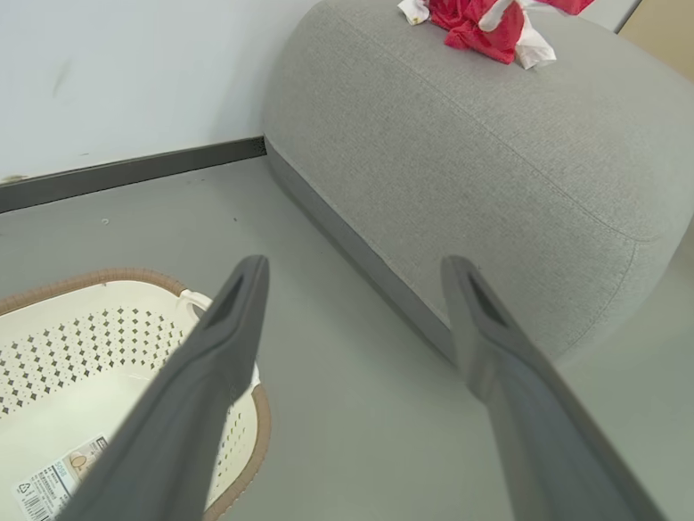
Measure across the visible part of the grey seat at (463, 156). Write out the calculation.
Physical span ~ 52.8 cm
Edge pixels: (283, 52), (663, 271)
Span in the image = sqrt((663 - 283)**2 + (271 - 52)**2) = 439 px
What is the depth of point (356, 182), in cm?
56.8
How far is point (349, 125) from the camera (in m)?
0.550
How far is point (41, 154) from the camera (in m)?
0.542
